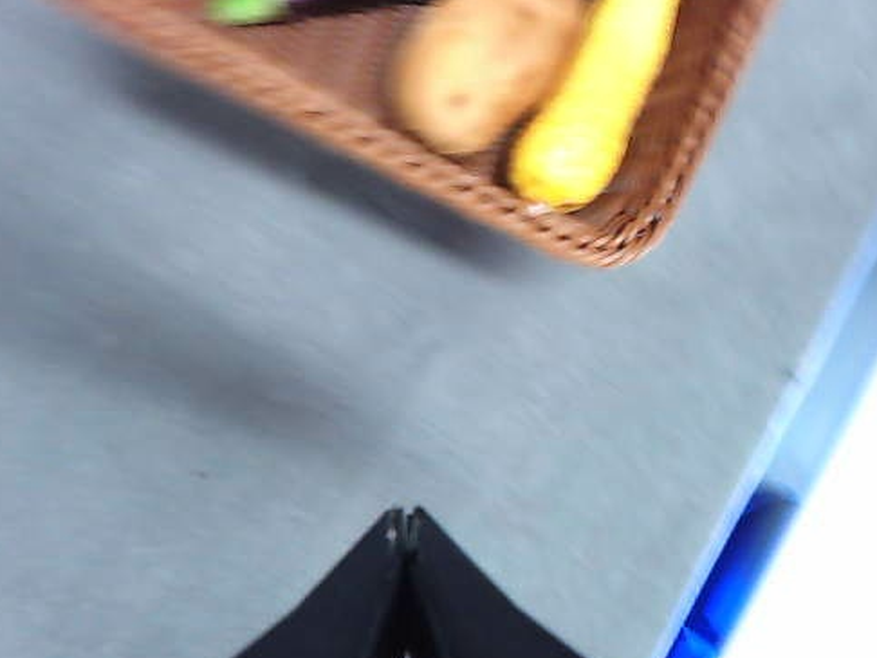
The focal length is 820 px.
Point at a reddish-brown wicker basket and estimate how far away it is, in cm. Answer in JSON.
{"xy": [309, 71], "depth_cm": 46.6}
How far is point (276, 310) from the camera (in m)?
0.484
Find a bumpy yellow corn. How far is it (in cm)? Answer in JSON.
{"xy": [569, 152], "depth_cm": 40.7}
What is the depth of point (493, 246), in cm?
48.4
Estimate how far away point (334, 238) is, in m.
0.495
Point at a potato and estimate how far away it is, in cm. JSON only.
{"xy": [486, 51], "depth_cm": 41.3}
